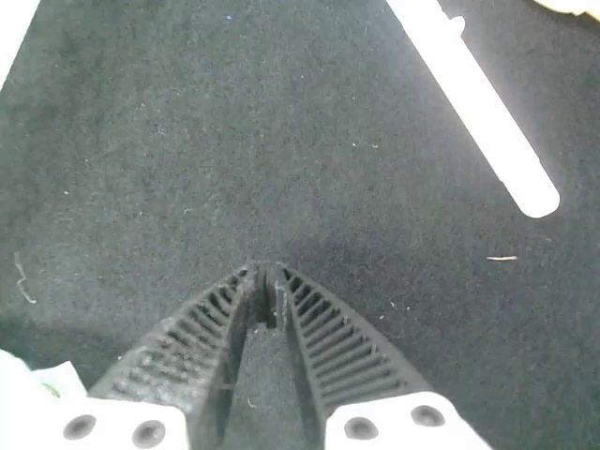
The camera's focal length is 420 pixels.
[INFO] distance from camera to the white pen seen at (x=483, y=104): 140 millimetres
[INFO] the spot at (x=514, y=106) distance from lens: 140 millimetres
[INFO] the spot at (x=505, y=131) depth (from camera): 138 millimetres
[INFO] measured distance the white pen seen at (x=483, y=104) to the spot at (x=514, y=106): 10 millimetres
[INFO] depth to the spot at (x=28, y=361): 142 millimetres
